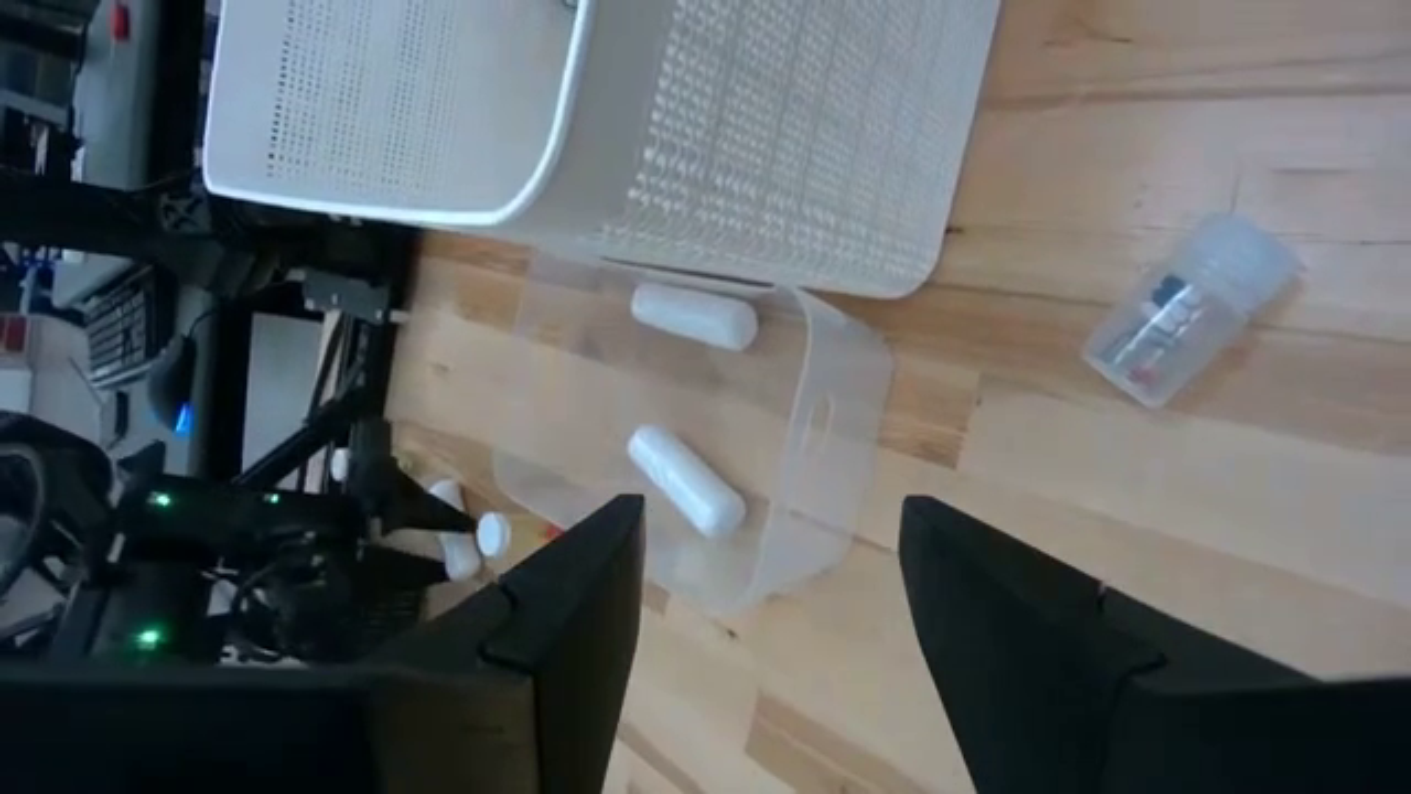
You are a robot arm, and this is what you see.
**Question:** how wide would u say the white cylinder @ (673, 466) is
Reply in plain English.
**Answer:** Edge to edge, the white cylinder @ (673, 466) spans 1.1 inches.

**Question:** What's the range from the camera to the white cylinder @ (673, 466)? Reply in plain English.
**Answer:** The white cylinder @ (673, 466) appears at a camera distance of 15.4 inches.

